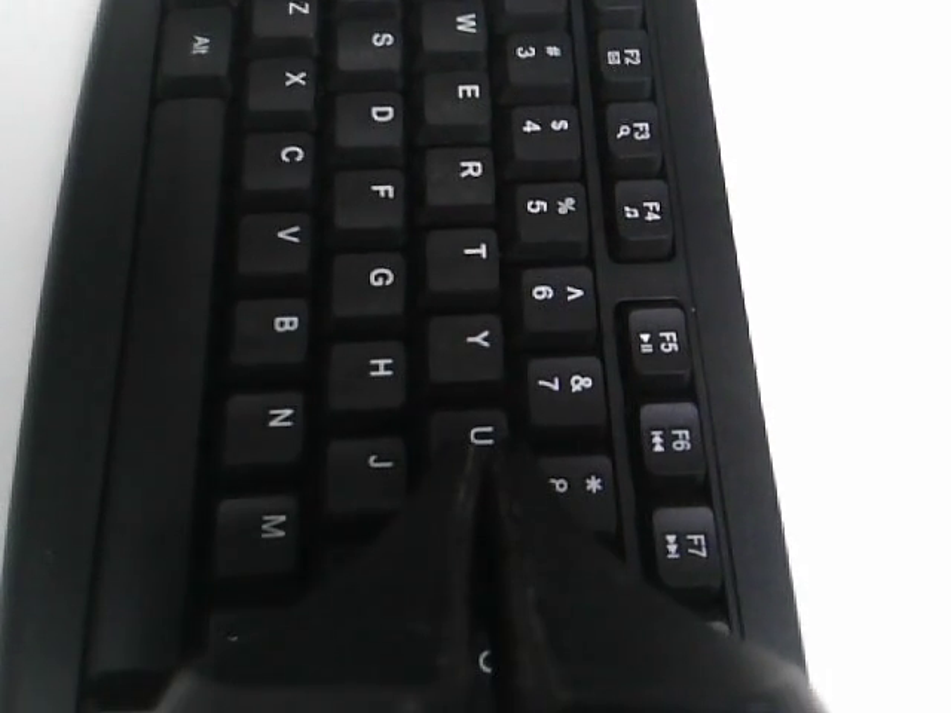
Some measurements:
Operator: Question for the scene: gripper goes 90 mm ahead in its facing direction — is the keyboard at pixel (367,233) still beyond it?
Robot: No.
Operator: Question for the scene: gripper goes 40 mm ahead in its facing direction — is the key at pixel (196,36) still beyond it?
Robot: Yes.
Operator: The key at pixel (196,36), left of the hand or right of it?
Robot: left
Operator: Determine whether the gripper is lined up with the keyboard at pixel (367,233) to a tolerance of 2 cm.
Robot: No.
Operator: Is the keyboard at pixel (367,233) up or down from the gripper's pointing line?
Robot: Up.
